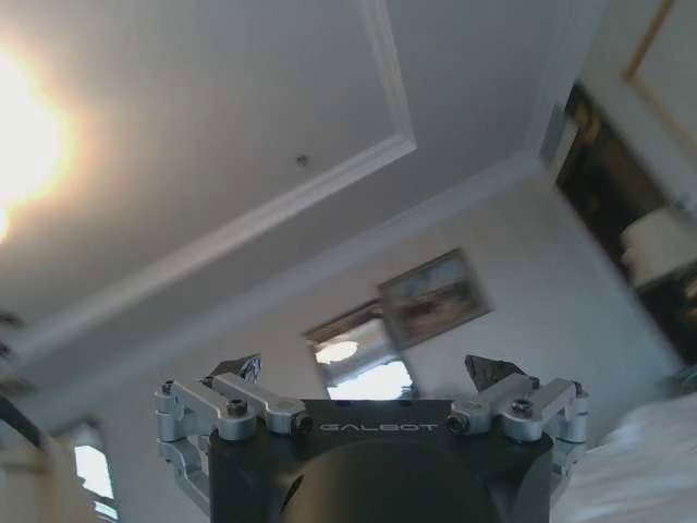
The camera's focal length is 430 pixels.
depth at pixel [602, 78] ... 2.34 m.
depth at pixel [667, 416] ... 1.18 m.
depth at pixel [437, 179] ... 3.57 m.
